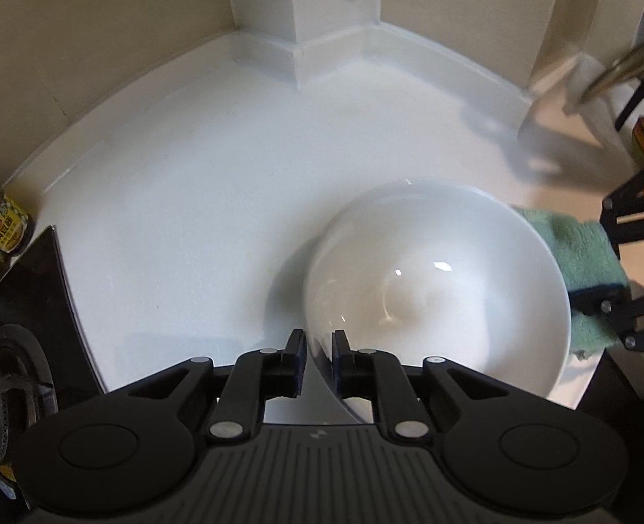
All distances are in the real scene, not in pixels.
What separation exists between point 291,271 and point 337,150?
0.447 feet

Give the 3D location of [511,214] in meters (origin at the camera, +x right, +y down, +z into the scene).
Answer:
(0.125, -0.033, 0.139)

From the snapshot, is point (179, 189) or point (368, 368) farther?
point (179, 189)

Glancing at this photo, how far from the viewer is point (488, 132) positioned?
0.275m

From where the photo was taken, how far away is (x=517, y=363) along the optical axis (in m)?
0.140

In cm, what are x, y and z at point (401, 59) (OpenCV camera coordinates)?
(12.3, -32.0, 30.9)

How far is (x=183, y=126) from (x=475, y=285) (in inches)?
14.62

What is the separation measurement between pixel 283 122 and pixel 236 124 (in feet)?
0.189

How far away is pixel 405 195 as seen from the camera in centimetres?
16.0

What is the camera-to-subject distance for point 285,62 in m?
0.282

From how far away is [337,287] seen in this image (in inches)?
6.04

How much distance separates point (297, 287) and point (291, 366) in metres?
0.096

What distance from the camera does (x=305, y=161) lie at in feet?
0.788

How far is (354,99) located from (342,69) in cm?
8.1

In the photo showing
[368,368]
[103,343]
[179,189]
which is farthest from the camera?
[179,189]

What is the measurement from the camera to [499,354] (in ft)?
0.492

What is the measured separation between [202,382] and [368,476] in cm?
5.9

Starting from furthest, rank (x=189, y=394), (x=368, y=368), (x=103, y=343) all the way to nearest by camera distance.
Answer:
(x=103, y=343) > (x=368, y=368) > (x=189, y=394)

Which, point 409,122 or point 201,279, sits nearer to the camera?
point 201,279

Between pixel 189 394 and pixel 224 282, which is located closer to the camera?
pixel 189 394

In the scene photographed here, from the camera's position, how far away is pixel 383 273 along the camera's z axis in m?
0.171

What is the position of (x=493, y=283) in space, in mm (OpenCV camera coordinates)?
(124, 15, 160)

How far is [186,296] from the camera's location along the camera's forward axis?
0.604 feet
